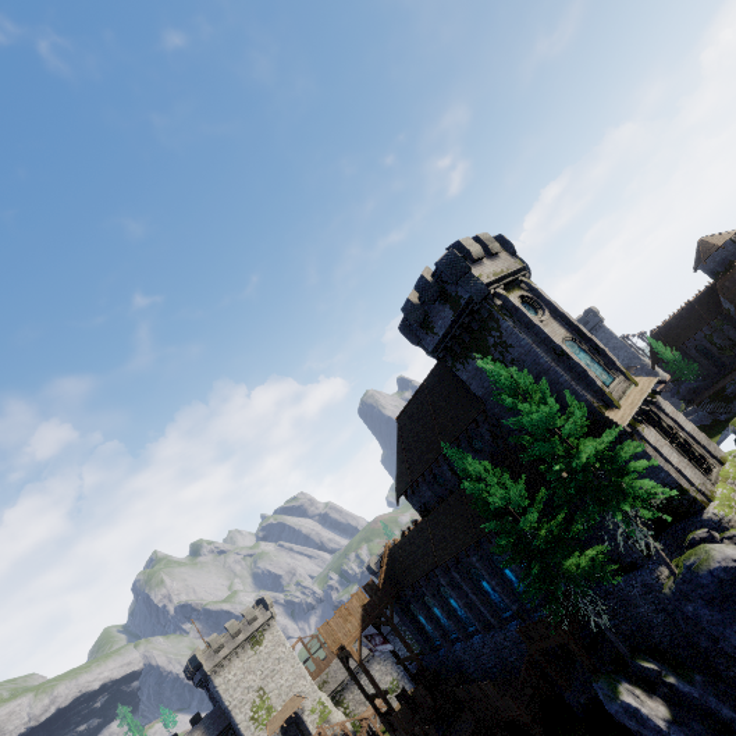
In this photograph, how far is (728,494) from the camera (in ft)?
75.5

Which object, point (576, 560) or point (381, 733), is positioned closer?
point (576, 560)

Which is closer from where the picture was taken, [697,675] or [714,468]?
[697,675]

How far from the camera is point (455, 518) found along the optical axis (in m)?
33.3

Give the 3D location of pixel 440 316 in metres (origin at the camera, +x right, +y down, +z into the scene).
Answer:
(4.99, -3.53, 29.58)

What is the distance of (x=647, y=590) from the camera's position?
893 inches

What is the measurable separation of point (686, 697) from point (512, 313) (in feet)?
67.5

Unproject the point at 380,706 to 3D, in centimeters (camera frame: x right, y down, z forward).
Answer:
(197, 4408, 6062)

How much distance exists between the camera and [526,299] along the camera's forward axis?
29006 mm

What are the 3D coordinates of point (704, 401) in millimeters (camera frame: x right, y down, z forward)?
(40601, 3936, 51314)

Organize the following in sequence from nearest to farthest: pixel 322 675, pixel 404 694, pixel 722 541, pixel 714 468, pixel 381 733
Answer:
pixel 722 541
pixel 714 468
pixel 404 694
pixel 381 733
pixel 322 675

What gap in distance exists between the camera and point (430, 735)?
3121 cm

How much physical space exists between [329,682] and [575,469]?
6148 centimetres

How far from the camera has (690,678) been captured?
67.1ft

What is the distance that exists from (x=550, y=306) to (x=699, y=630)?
61.1 ft

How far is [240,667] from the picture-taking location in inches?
2428

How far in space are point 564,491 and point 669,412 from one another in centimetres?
1069

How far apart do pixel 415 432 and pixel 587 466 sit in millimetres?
20090

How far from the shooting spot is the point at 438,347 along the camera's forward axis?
30800 mm

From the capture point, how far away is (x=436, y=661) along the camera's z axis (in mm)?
40238

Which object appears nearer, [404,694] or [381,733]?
[404,694]

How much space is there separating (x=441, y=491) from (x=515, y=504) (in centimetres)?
1425

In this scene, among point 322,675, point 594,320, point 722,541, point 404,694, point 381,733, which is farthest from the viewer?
point 594,320
